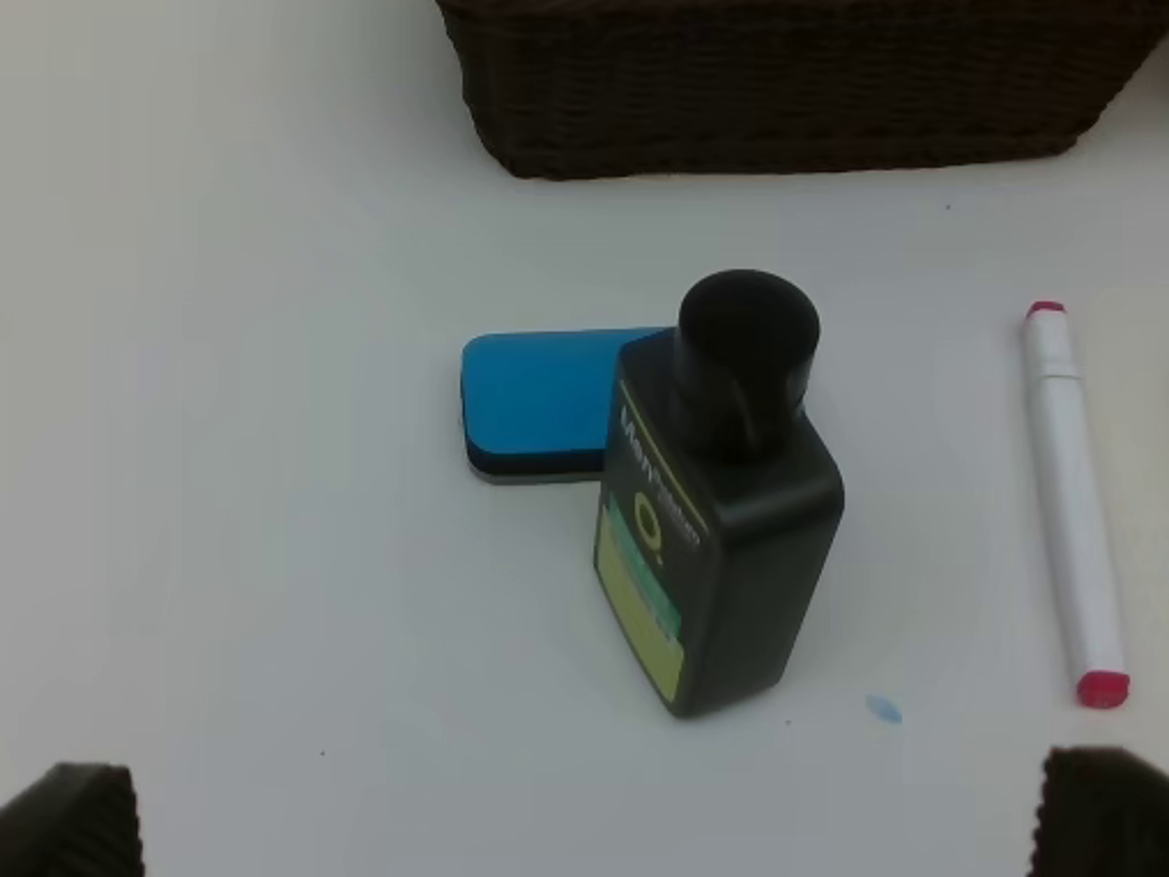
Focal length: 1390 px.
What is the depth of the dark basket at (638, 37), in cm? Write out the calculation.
Real size ≈ 24.6 cm
Edge pixels: (454, 40), (1158, 40)
Size in the image = 1158 − 454 = 704 px
Distance = focal length × real size ÷ size in the image = 1390 × 24.6 ÷ 704 = 48.6 cm
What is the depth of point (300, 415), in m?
0.456
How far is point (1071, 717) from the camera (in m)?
0.410
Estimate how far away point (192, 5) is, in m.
0.571
